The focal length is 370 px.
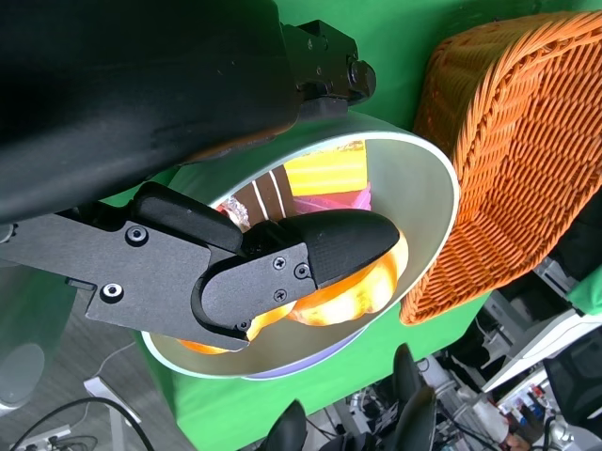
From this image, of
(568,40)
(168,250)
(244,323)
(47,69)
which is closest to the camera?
(47,69)

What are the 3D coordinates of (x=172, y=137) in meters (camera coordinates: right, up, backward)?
(-0.026, 0.017, -0.071)

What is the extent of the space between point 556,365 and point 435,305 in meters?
1.795

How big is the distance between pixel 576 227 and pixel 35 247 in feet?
3.400

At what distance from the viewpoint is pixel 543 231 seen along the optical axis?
384mm

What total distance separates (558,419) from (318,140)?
8.714 ft

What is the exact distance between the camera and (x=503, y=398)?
101.33 inches

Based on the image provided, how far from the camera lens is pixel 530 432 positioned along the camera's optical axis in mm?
2487

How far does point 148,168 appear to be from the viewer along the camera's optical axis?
7.0 cm

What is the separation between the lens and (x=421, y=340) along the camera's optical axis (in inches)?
28.17

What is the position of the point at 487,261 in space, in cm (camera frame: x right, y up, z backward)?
(20.4, -4.0, -41.4)

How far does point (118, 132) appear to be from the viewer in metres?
0.063

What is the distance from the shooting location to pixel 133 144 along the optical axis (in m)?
0.066

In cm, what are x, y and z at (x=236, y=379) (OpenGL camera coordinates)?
(-9.5, -20.5, -49.2)

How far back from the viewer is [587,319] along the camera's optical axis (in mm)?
1248

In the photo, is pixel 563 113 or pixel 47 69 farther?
pixel 563 113

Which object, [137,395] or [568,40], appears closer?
[568,40]

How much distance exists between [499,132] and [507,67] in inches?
6.95

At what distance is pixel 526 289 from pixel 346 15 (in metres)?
1.532

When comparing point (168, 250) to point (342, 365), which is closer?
point (168, 250)

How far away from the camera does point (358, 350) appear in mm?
607

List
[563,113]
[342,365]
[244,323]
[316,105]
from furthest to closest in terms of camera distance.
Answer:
[342,365]
[563,113]
[316,105]
[244,323]
